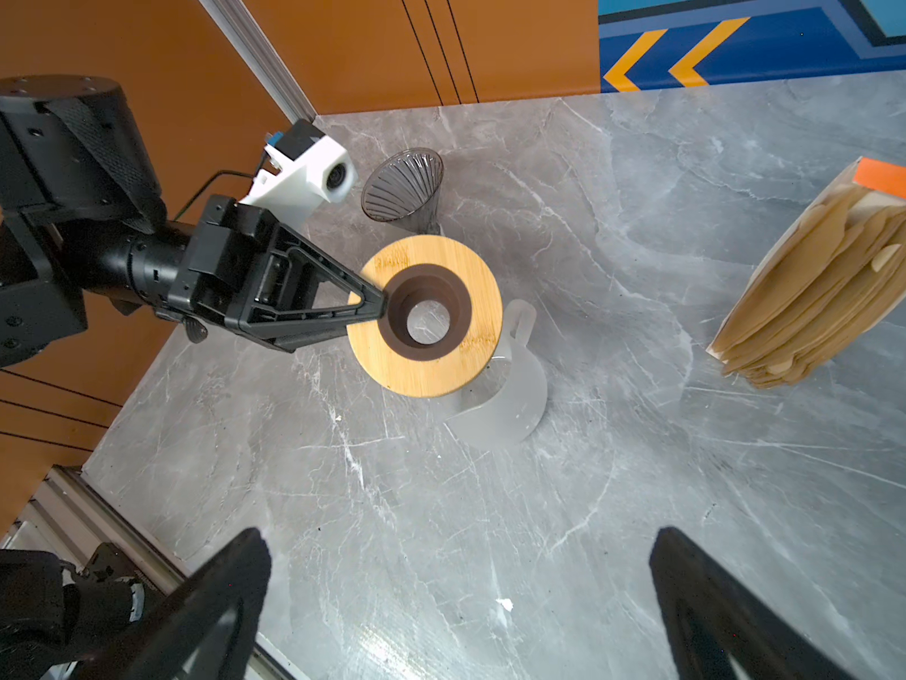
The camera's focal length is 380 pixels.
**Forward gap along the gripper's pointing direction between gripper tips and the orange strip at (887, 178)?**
19.1 cm from the fingertips.

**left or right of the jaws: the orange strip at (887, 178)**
From what I can see, right.

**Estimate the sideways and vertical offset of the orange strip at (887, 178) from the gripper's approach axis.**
It's 27.0 cm to the right and 5.9 cm up in the gripper's frame.

